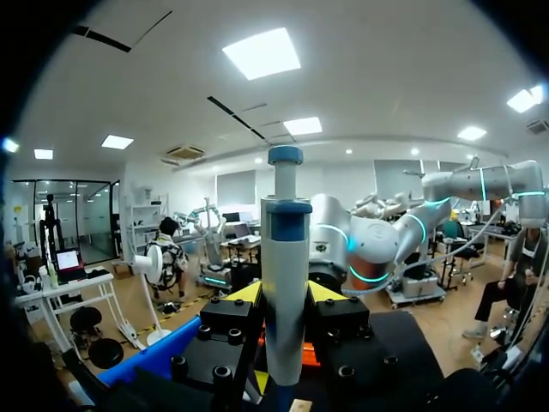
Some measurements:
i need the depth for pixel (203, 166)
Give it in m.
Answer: 4.570 meters or so.
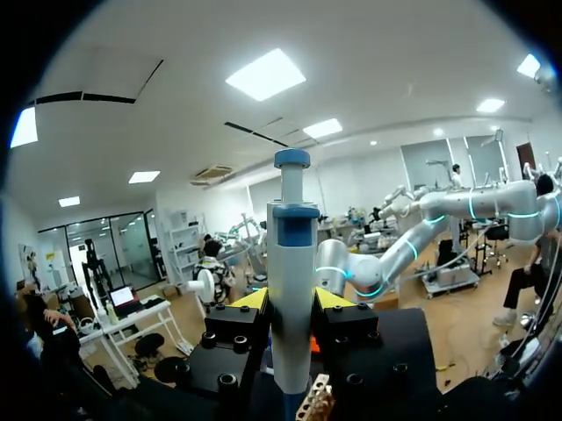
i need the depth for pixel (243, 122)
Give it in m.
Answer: 2.227 meters or so.
